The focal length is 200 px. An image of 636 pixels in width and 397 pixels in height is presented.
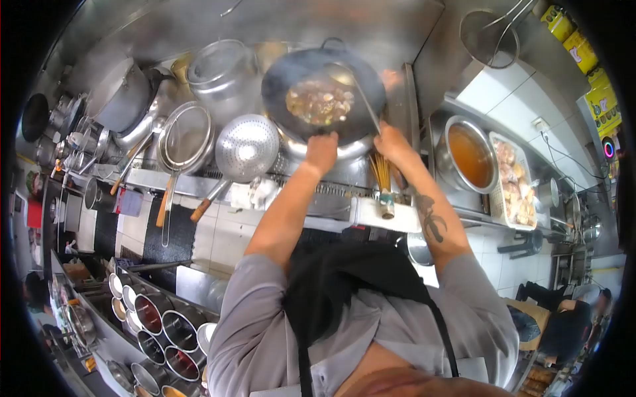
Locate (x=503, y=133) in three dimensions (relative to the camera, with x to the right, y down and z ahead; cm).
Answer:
(81.2, -30.5, 58.5)

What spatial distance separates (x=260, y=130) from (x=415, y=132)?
2.178 feet

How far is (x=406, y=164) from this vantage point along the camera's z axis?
39.8 centimetres

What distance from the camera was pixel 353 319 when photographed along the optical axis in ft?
0.73

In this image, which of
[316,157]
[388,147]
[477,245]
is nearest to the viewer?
[388,147]

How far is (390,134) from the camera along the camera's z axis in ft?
1.41

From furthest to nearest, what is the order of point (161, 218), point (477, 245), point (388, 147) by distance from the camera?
point (477, 245) → point (161, 218) → point (388, 147)

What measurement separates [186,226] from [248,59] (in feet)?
4.43

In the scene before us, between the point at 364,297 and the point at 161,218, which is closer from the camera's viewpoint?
the point at 364,297

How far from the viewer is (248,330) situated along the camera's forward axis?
201mm

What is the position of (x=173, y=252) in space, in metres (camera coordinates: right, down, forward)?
(-1.227, 0.422, 1.336)

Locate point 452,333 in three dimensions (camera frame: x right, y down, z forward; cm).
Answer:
(15.7, 15.5, 16.4)

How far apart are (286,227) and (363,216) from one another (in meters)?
0.38

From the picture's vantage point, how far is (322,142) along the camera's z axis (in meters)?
0.51

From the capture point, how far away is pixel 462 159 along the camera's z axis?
0.71 metres

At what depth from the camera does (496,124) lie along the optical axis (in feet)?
1.89

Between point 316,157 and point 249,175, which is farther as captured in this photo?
point 249,175

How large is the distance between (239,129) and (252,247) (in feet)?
1.83

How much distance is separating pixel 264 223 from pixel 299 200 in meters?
0.08

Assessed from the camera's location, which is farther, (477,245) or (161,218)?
(477,245)

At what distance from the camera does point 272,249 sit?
35.1cm

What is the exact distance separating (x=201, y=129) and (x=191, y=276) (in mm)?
1038

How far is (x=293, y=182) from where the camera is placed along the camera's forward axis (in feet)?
1.46
